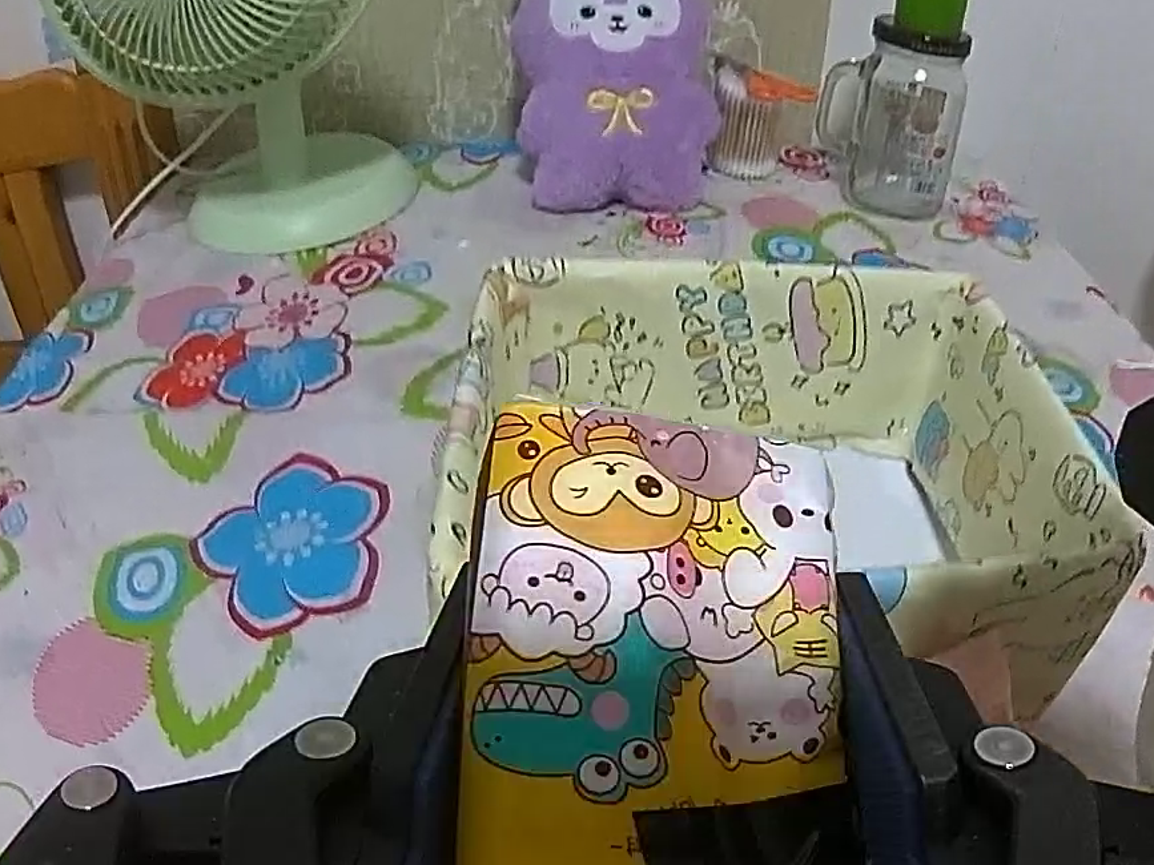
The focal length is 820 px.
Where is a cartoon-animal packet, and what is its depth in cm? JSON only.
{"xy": [651, 660], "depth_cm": 9.3}
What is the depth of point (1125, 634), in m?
0.29
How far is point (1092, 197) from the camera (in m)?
0.75
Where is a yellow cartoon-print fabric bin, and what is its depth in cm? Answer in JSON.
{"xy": [911, 365], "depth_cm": 33.0}
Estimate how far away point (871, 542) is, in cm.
31.7
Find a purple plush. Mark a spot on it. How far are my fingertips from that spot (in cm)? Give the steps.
Where the fingertips would meet: at (655, 585), depth ≈ 13.1 cm
Purple plush: at (607, 29), depth ≈ 51.7 cm
Ahead = object depth - fingertip depth = 51.7 - 13.1 = 38.6 cm
Right of the fingertips ≈ -3.3 cm
Down from the fingertips ≈ -26.5 cm
Distance = sqrt(ahead^2 + right^2 + down^2) = sqrt(38.6^2 + (-3.3)^2 + (-26.5)^2) = 46.9 cm
